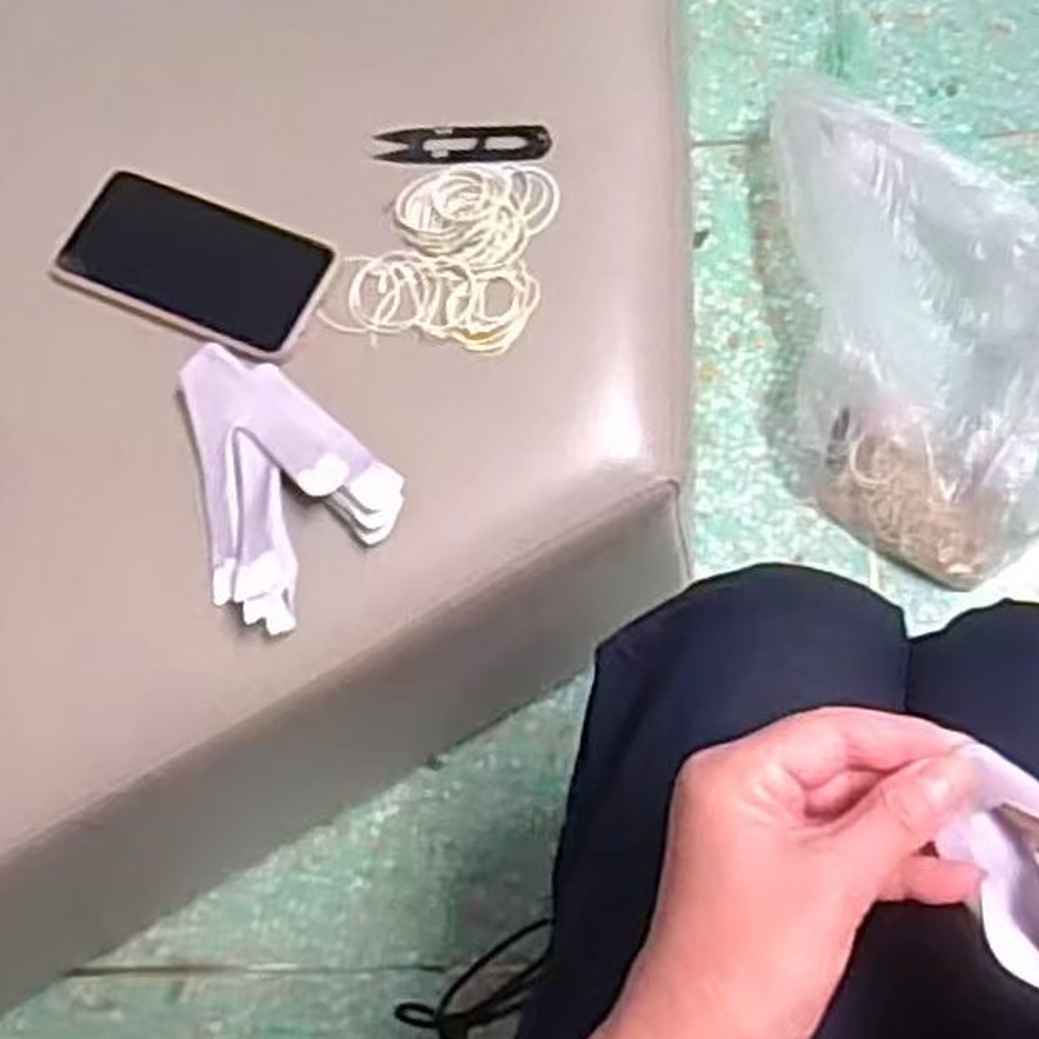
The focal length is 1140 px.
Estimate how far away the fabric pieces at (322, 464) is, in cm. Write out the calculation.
Opposite edges: (182, 367), (384, 542)
Actual span ≈ 13.8 cm
Apparent span = √((384 − 182)² + (542 − 367)²) = 267 px
Distance = focal length × actual span / apparent span = 1140 × 13.8 / 267 = 58.9 cm
